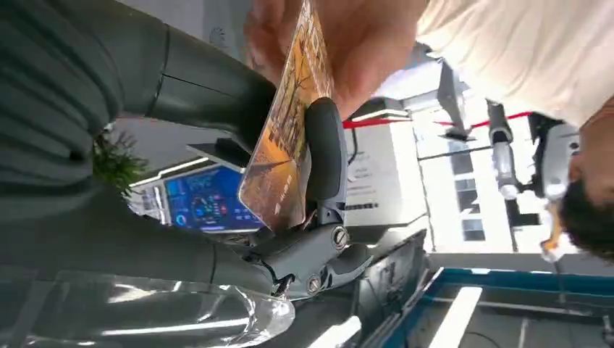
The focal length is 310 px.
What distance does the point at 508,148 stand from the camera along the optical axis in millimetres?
1600

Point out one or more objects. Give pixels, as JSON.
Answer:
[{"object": "card", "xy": [287, 137]}]

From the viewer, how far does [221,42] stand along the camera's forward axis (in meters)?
1.187
